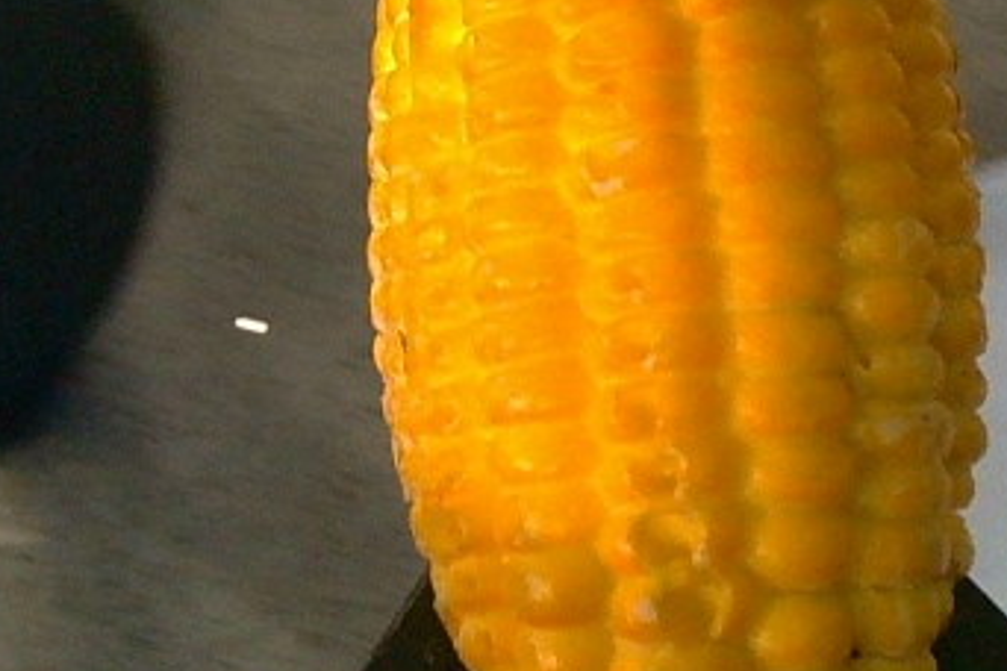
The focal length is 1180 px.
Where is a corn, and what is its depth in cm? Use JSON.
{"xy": [681, 331], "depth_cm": 7.0}
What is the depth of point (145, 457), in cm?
28.0
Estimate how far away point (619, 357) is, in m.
0.070
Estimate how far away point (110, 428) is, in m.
0.285
